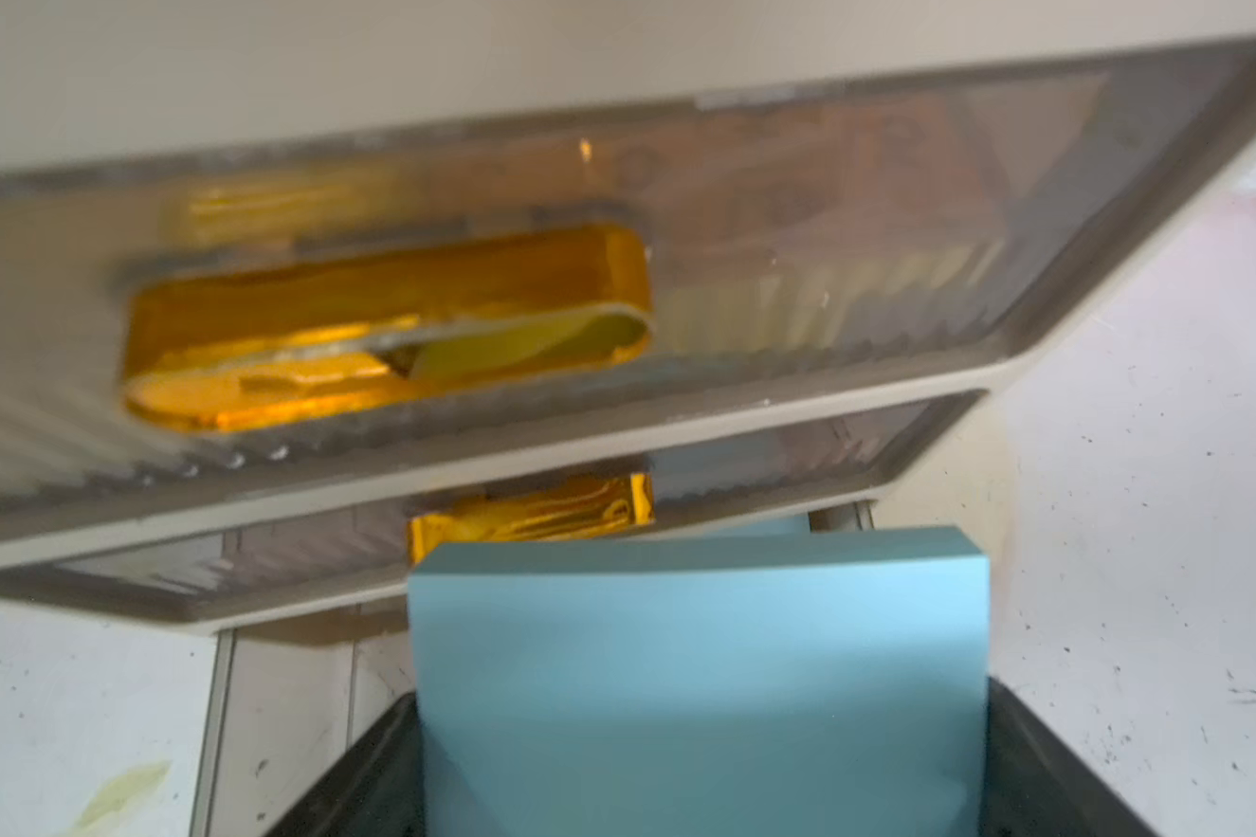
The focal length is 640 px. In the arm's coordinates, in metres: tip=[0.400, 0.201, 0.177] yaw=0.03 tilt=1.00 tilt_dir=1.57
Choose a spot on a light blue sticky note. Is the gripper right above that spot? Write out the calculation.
Light blue sticky note: at (706, 714)
Going straight down, the gripper lands at: (697, 724)
Offset right in the picture ≈ 0.000 m
Offset up in the picture ≈ 0.000 m
Picture right, in the arm's axes = (cos(yaw), sin(yaw)) = (cos(0.03), sin(0.03)) = (1.000, 0.030)
Picture up, in the arm's axes = (-sin(yaw), cos(yaw)) = (-0.030, 1.000)
Move = offset right * picture right + offset up * picture up = 0.000 * (1.000, 0.030) + 0.000 * (-0.030, 1.000) = (0.000, 0.000) m
Goal = tip + move = (0.400, 0.201) + (0.000, 0.000) = (0.400, 0.201) m
Distance to move = sqrt(0.000^2 + 0.000^2) = 0.000 m
Lined up (within 0.02 m)? 0.000 < 0.02, so yes
